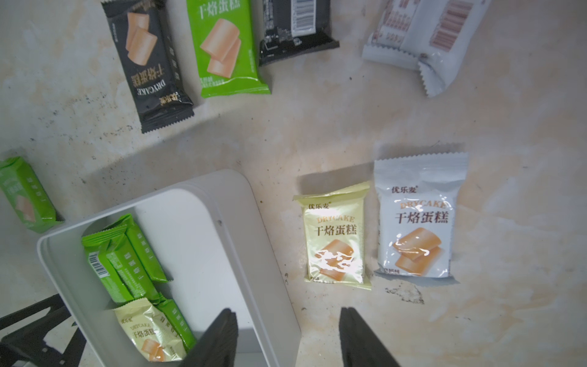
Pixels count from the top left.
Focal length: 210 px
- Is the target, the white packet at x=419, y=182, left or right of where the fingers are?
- Right
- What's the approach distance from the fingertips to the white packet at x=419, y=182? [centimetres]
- 6.2 centimetres
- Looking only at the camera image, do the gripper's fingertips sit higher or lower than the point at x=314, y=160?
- Lower
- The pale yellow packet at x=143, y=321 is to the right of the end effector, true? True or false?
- False
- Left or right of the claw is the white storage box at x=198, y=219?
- Left
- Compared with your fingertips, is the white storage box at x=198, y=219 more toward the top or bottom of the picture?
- Top
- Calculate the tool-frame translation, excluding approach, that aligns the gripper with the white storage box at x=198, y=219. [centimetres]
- 8.8 centimetres to the left, 2.2 centimetres down
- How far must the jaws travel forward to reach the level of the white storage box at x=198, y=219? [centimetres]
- 10.1 centimetres
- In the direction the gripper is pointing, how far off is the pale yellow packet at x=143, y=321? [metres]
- 0.065 metres
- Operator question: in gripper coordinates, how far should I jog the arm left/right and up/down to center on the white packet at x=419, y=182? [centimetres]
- 8.4 centimetres to the right, 3.2 centimetres up
